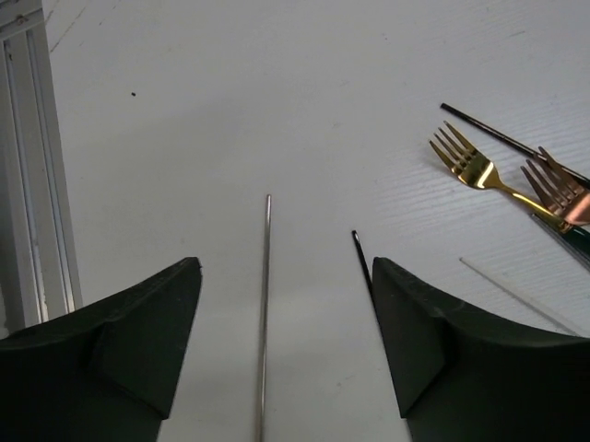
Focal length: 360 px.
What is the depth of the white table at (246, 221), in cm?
29.1
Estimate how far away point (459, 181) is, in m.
0.259
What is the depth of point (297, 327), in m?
0.268
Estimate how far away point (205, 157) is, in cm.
30.3
